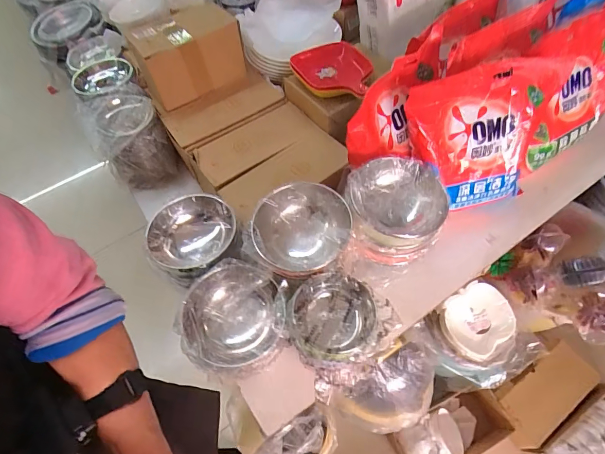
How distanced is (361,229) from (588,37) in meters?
0.600

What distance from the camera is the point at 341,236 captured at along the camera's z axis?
571mm

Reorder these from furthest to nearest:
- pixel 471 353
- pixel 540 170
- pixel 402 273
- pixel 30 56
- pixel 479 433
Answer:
pixel 30 56
pixel 479 433
pixel 540 170
pixel 471 353
pixel 402 273

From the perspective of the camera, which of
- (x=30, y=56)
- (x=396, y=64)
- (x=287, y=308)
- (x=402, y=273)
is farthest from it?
(x=30, y=56)

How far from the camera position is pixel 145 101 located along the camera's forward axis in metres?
0.858

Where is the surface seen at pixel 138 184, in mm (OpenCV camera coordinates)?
(-397, -104, 871)

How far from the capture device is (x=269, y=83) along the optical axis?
0.915 m

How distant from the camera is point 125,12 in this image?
3.502 feet

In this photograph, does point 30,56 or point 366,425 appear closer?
point 366,425

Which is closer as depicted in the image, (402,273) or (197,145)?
(402,273)

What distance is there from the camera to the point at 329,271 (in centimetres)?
54.8

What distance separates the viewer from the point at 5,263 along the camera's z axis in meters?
0.255

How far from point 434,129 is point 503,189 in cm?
20.7

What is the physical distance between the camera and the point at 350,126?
24.21 inches

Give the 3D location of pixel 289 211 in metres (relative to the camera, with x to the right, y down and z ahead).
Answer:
(-0.023, -0.027, 0.642)

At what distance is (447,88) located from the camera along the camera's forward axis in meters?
0.618

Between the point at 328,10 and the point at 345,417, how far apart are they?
0.977 meters

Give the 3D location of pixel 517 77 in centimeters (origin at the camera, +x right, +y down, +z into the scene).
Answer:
(38.2, -26.6, 64.1)

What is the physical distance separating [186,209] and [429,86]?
18.87 inches

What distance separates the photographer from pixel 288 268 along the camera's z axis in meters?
0.557

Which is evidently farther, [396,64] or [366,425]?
[366,425]

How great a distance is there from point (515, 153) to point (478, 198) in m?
0.106

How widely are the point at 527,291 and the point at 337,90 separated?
598mm
